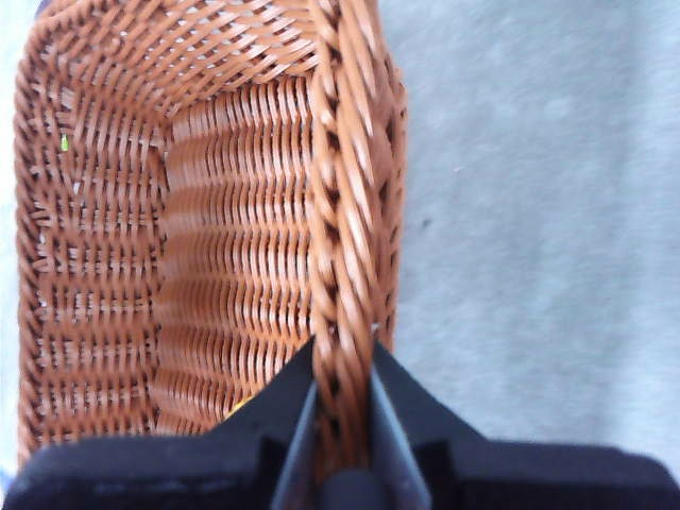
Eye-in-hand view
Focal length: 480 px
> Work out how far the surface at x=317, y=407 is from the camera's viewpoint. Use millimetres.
107 millimetres
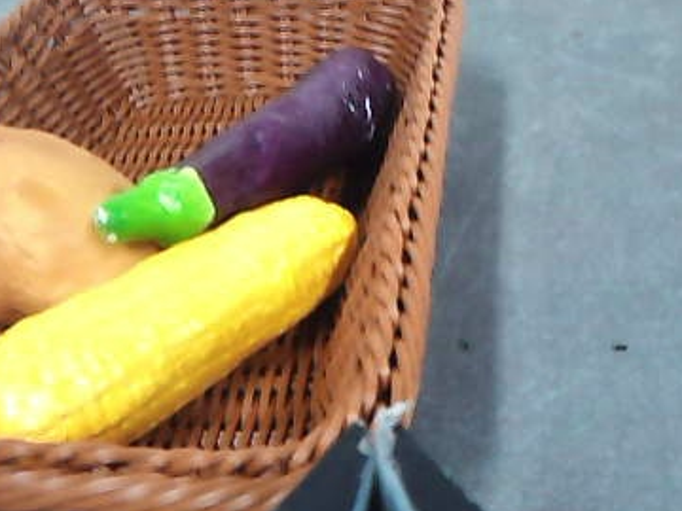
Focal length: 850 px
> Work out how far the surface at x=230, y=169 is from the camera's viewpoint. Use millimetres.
270 millimetres
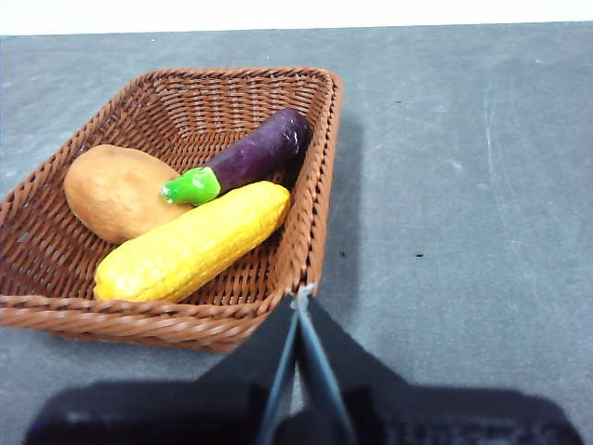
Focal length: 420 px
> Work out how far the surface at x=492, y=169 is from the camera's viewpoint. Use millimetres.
353 millimetres
